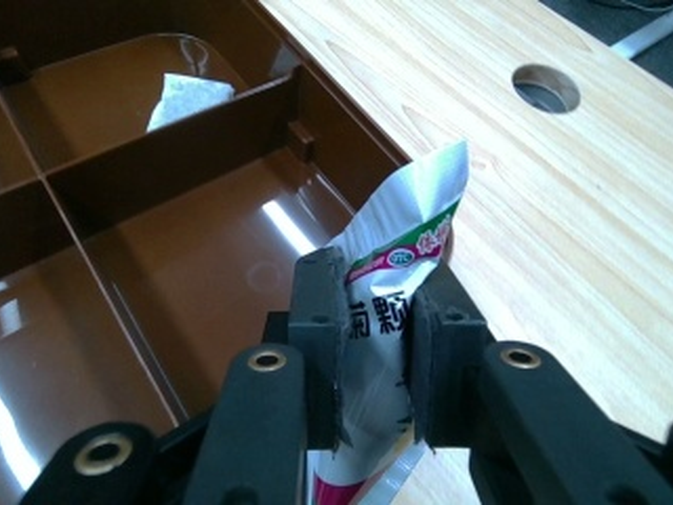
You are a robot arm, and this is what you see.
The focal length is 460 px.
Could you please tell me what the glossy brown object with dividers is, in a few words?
A compartmented tray
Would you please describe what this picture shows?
A black robotic gripper is holding a printed silvery packet near a brown divided tray on a light wooden table.
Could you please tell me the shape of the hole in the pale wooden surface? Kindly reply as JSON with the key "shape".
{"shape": "round"}
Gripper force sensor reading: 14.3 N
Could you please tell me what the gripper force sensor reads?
The gripper force sensor reads 14.3 N.
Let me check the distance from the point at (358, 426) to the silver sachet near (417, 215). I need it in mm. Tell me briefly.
Looks like 42 millimeters.
